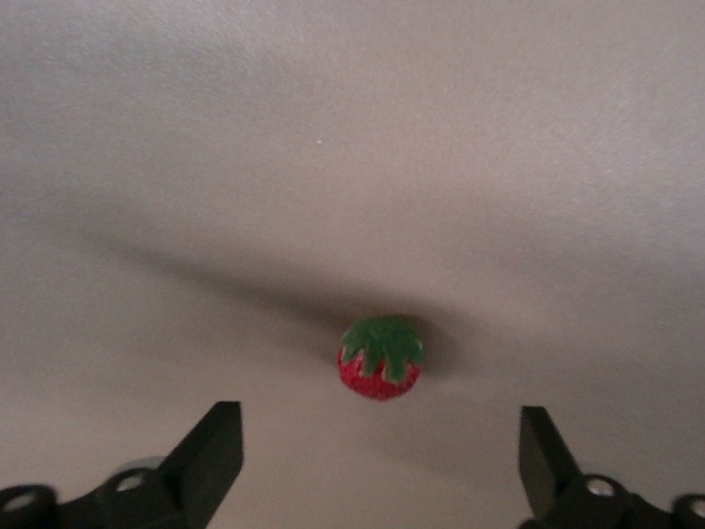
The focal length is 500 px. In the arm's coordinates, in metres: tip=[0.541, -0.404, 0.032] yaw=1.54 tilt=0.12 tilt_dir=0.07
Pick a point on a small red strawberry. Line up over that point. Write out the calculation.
Small red strawberry: pixel (381, 352)
Going straight down, the gripper lands at: (384, 405)
Offset right in the picture ~ -0.001 m
Offset up in the picture ~ 0.021 m
Picture right, in the arm's axes = (cos(yaw), sin(yaw)) = (cos(1.54), sin(1.54)) = (0.031, 1.000)
Picture up, in the arm's axes = (-sin(yaw), cos(yaw)) = (-1.000, 0.031)
Move = offset right * picture right + offset up * picture up = -0.001 * (0.031, 1.000) + 0.021 * (-1.000, 0.031) = (-0.021, 0.000) m
Goal = tip + move = (0.541, -0.404) + (-0.021, 0.000) = (0.520, -0.404) m
Distance to move = sqrt((-0.021)**2 + 0.000**2) = 0.021 m
Lined up before moving (within 0.02 m)? 0.021 >= 0.02, so no
